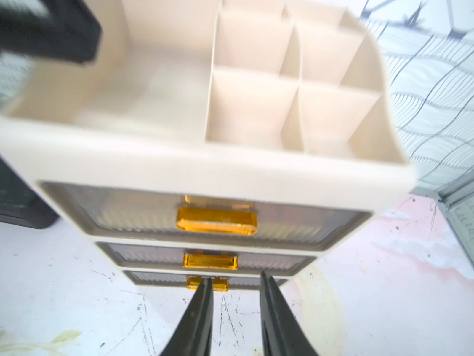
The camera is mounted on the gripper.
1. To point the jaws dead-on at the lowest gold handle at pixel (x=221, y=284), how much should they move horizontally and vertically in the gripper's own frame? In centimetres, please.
1.5 cm to the left, 12.0 cm down
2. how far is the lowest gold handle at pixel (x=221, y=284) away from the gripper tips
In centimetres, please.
roughly 15.1 cm
